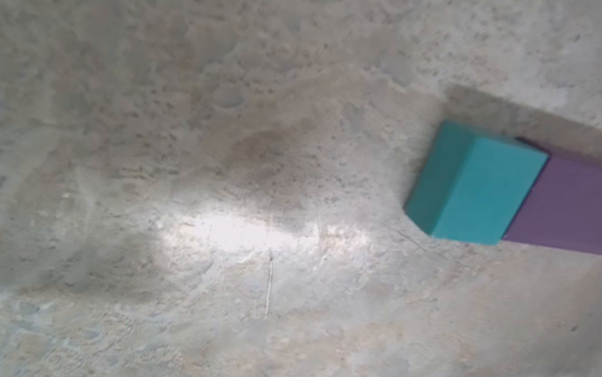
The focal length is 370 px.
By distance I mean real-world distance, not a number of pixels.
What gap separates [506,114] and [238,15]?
3.39 inches

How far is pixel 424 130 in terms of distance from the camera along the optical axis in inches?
4.36

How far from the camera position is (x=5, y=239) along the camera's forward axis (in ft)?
0.286

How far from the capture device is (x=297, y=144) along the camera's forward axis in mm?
100

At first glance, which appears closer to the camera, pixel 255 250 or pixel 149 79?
pixel 149 79

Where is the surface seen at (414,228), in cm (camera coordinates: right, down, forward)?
(3.8, 1.3, 12.6)

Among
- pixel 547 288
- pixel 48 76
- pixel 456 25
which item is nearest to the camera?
pixel 48 76

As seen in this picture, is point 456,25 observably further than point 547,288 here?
No

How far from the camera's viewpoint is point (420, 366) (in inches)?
6.44

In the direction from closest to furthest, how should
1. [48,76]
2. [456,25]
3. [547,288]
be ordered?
[48,76] < [456,25] < [547,288]

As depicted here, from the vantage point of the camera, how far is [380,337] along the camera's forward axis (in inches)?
5.75

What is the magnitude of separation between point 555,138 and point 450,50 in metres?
0.056

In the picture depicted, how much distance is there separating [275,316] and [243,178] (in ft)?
0.168

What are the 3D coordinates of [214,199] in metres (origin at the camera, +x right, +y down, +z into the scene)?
(-0.024, 0.003, 0.100)

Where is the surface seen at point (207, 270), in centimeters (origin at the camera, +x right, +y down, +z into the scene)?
(-2.9, 2.4, 10.9)

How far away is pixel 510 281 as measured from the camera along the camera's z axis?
155 millimetres

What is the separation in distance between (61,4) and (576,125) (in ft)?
0.496

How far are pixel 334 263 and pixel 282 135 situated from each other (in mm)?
47

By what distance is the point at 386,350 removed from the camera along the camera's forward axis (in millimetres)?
151

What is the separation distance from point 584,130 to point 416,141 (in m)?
0.065

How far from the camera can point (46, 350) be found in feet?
0.340

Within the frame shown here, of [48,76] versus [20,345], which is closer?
[48,76]

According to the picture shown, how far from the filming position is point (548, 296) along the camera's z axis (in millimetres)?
169
